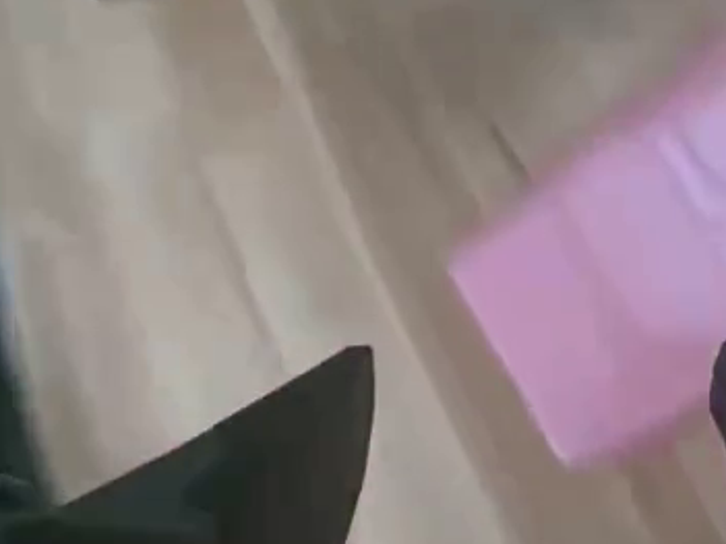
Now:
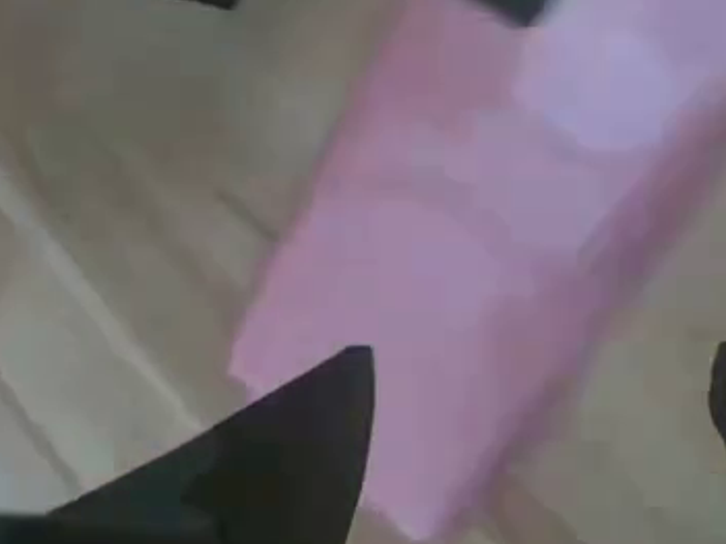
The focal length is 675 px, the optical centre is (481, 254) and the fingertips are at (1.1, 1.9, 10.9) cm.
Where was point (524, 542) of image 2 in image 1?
[656, 495]
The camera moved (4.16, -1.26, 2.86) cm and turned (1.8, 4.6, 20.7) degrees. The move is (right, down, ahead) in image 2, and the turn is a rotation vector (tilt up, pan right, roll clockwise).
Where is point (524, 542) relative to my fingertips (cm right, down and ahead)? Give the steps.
Match in image 1: (656, 495)
Lens distortion: small
Without the rotation = (656, 495) rotated by (-1.8, -4.6, -20.7) degrees = (678, 446)
Parallax in x = 678 - 524 = 154 px
Pixels from centre = 678 - 481 = 197 px
Depth = (focal length * move right - pixels from centre * move ahead) / parallax = (675 * 4.16 - 197 * 2.86) / 154 = (2808 - 563.42) / 154 = 2244.58 / 154 = 14.6 cm
Right of the camera = (x - centre x) * depth / focal length = (524 - 481) * 14.6 / 675 = 0.9 cm
Down from the camera = (y - centre y) * depth / focal length = (542 - 254) * 14.6 / 675 = 6.2 cm
Offset = (right, down, depth) - fingertips = (0.9, 6.2, 14.6) - (1.1, 1.9, 10.9) = (-0.2, 4.3, 3.7) cm
Between the fingers? no
